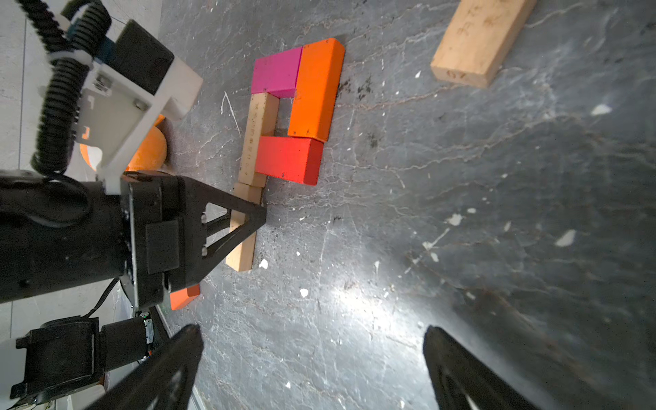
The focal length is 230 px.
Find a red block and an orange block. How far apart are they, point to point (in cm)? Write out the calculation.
Red block: at (288, 155), depth: about 17.5 cm
Orange block: at (322, 56), depth: about 15.7 cm
Gap across the image: about 6.5 cm
Depth gap = 17.5 - 15.7 = 1.8 cm
Total distance = sqrt(gap across the image^2 + depth gap^2) = sqrt(6.5^2 + 1.8^2) = 6.7 cm
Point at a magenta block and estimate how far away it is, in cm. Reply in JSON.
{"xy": [276, 69], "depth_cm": 18.8}
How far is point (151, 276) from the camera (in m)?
0.130
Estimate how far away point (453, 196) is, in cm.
11.5
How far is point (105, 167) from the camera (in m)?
0.137
